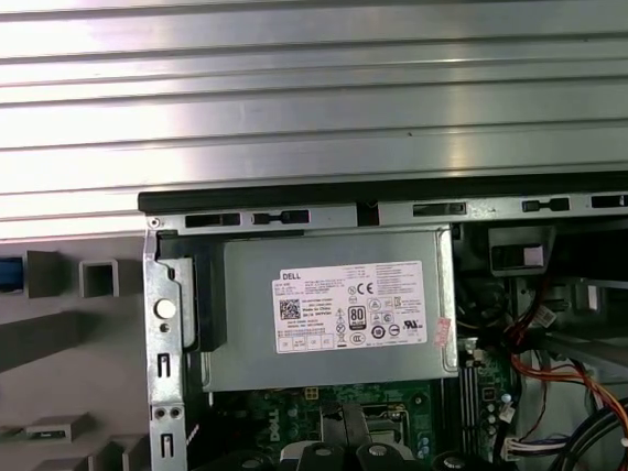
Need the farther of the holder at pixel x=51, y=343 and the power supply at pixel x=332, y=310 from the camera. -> The holder.
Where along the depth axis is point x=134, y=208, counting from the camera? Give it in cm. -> 38.1 cm.
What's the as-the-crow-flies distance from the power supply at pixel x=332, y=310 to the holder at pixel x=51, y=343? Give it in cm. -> 24.1 cm.
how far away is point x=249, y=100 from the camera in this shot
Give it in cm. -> 38.9 cm.
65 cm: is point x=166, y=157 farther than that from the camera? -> No.
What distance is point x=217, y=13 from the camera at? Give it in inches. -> 15.5 in.
